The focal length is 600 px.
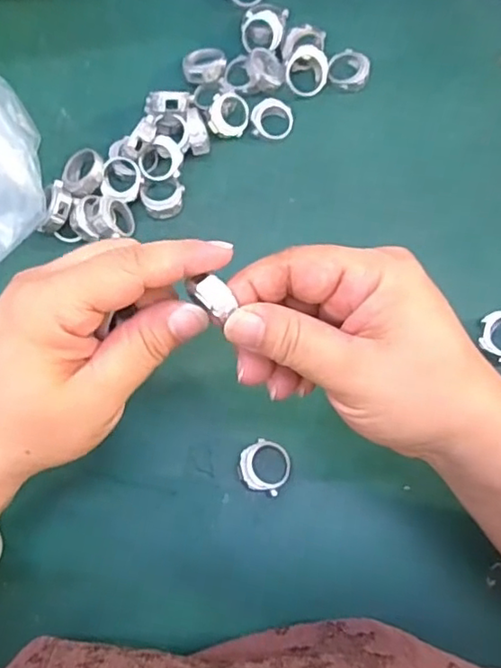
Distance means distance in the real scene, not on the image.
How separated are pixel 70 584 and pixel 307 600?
0.389 feet

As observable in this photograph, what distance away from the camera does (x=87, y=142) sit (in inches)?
14.68

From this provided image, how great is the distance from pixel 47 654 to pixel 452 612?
195mm

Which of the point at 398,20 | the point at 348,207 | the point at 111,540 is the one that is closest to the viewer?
the point at 111,540

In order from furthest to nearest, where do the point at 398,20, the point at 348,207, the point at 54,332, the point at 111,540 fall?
1. the point at 398,20
2. the point at 348,207
3. the point at 111,540
4. the point at 54,332

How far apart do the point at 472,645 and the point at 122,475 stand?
19.4 centimetres

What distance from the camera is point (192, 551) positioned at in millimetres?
308

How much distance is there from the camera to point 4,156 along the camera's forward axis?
29.1cm

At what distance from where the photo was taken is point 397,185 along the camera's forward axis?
36.2 centimetres

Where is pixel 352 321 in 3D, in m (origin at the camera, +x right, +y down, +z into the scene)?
(0.038, -0.005, 0.230)

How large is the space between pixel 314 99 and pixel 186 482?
0.24 meters

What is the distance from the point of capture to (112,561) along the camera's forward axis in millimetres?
303

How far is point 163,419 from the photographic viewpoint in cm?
32.4

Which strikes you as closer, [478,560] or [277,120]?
[478,560]

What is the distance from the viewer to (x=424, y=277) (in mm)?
223

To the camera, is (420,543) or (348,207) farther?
(348,207)

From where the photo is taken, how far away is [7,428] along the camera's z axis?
0.21 m

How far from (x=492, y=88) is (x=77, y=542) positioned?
0.36m

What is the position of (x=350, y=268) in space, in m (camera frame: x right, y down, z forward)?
(0.037, -0.024, 0.224)

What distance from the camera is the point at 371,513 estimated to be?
1.037 ft

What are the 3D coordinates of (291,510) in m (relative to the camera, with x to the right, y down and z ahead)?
(0.021, 0.092, 0.315)

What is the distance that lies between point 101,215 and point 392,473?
210 millimetres
